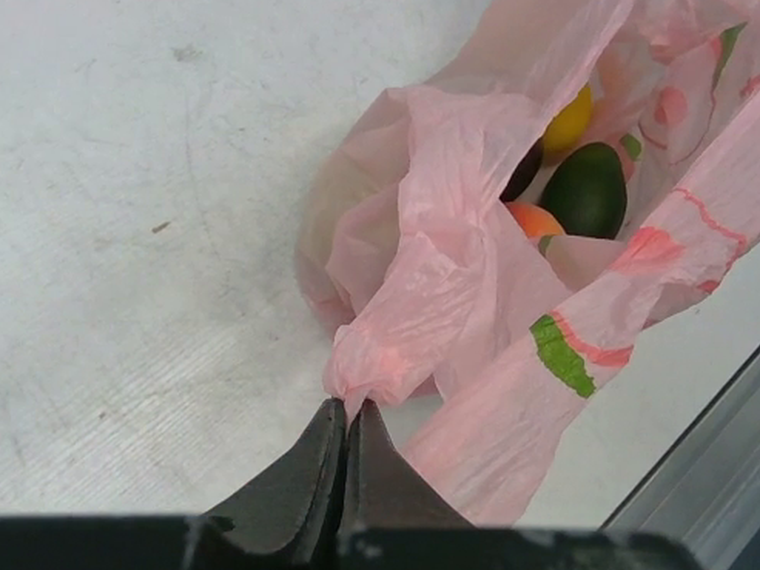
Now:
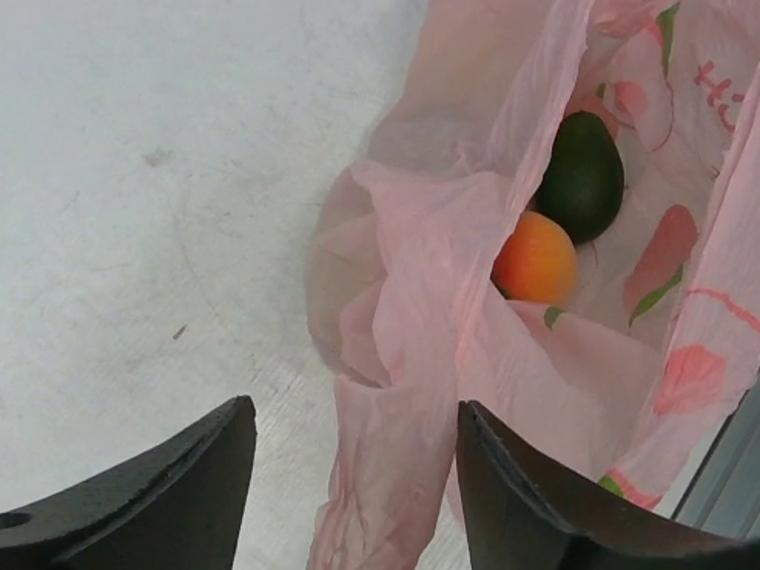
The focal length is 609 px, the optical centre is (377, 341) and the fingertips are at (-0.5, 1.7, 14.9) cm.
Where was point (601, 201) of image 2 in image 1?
[601, 227]
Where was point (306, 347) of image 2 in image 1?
[283, 278]
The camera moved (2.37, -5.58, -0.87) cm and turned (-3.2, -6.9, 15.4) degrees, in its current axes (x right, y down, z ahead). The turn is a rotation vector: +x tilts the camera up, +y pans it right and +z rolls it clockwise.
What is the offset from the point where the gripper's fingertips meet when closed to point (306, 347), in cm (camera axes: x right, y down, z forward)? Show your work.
Same point in image 1: (283, 278)
Lens distortion: small
With the camera's turn undone = (283, 278) rotated by (3.2, 6.9, -15.4) degrees = (338, 262)
Parallax in y = 262 - 347 = -85 px
Pixels from centre = 262 - 341 = -79 px
Depth = (focal length * move down - pixels from centre * move ahead) / parallax = (609 * (-5.58) - (-79) * (-0.87)) / (-85) = (-3398.22 - 68.73) / (-85) = -3466.95 / (-85) = 40.8 cm
Right of the camera = (x - centre x) * depth / focal length = (306 - 377) * 40.8 / 609 = -4.8 cm
Down from the camera = (y - centre y) * depth / focal length = (347 - 341) * 40.8 / 609 = 0.4 cm
From the fingertips = (right, down, depth) - fingertips = (-4.8, 0.4, 40.8) - (-0.5, 1.7, 14.9) = (-4.3, -1.3, 25.9) cm
Between the fingers? no
